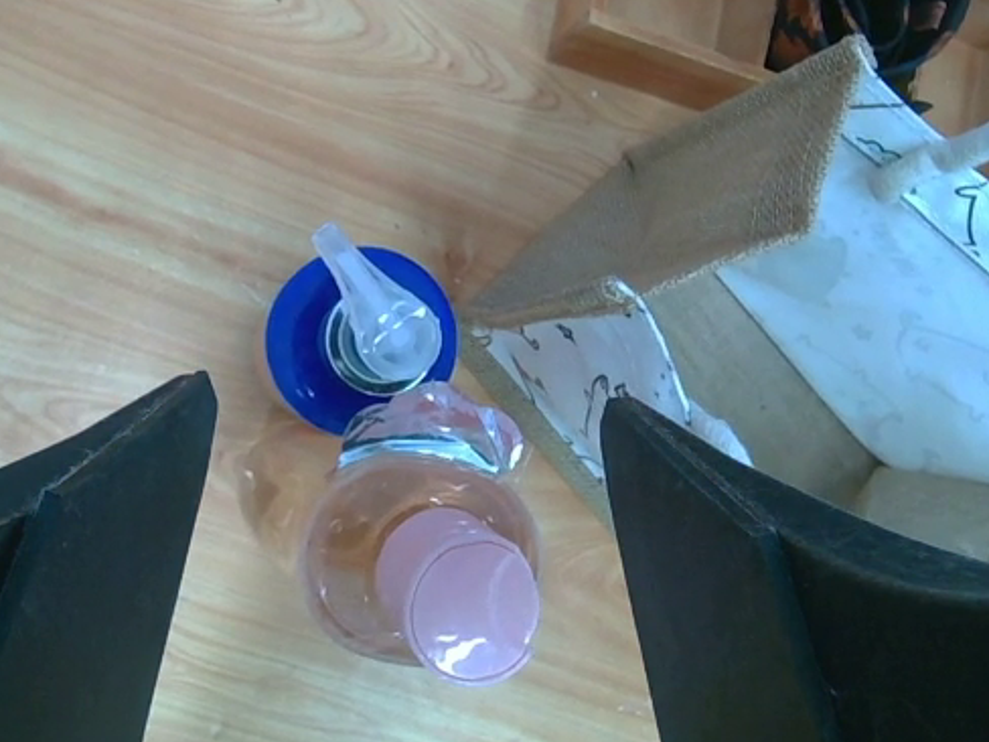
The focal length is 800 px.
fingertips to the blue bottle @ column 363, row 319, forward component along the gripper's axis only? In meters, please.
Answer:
Approx. 0.031 m.
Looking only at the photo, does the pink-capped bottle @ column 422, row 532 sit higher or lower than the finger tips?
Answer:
Lower.
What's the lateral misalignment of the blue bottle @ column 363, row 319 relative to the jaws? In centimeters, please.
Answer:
1.0 cm left.
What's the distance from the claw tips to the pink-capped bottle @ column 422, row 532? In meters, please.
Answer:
Approx. 0.038 m.
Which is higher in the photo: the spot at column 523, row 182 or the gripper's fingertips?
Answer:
The spot at column 523, row 182.
